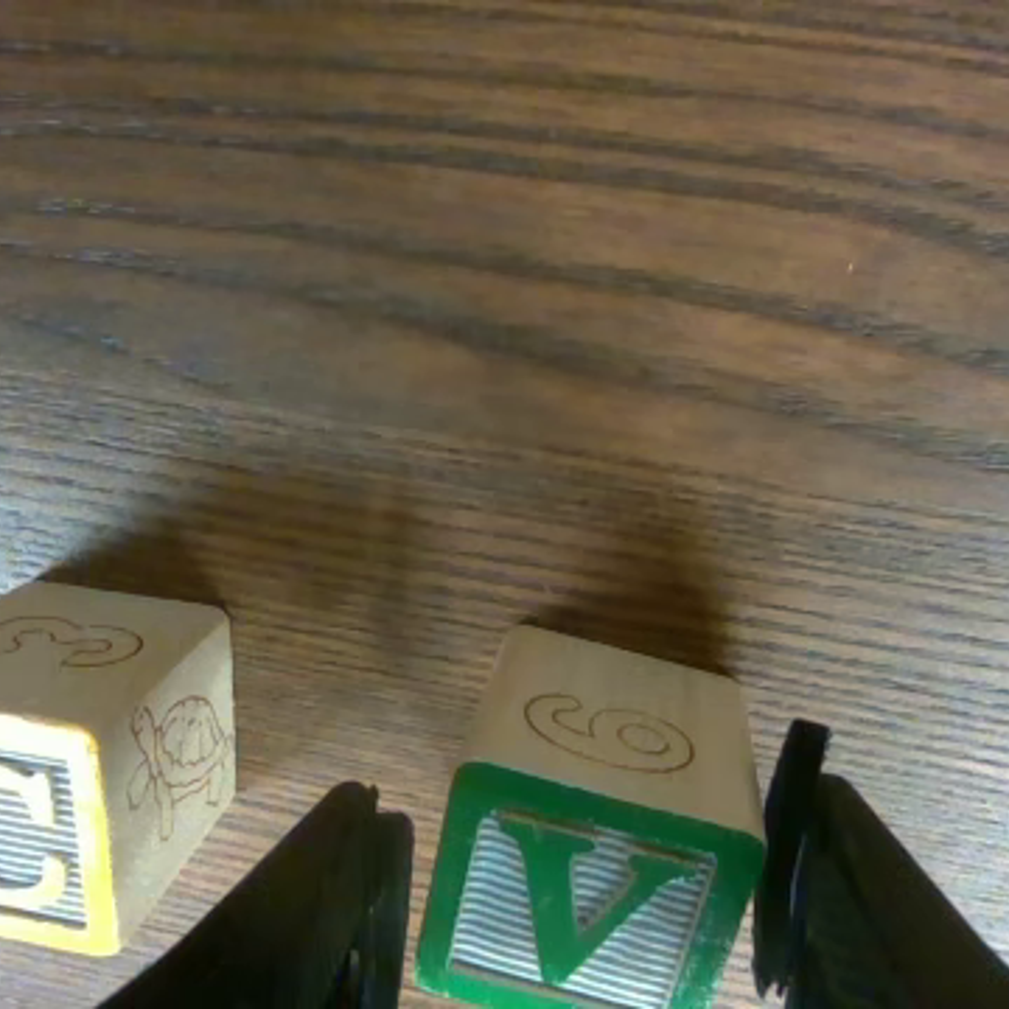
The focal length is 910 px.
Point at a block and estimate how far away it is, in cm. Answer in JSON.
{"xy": [43, 755], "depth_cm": 9.3}
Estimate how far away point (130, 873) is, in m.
0.100
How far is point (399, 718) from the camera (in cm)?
12.0
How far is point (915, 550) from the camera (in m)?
0.103
